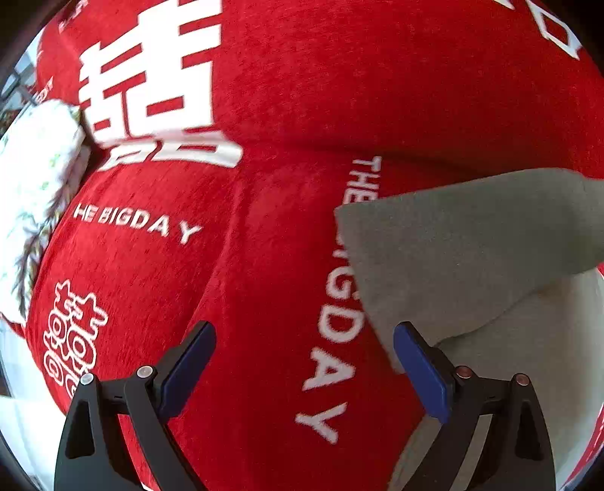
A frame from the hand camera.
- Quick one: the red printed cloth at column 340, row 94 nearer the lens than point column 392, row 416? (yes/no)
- no
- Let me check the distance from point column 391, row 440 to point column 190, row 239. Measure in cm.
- roughly 25.6 centimetres
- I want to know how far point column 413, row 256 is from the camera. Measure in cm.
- roughly 18.0 centimetres
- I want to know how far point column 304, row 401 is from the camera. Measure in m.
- roughly 0.142 metres
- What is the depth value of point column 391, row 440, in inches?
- roughly 4.7 inches
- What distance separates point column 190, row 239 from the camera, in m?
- roughly 0.221 metres
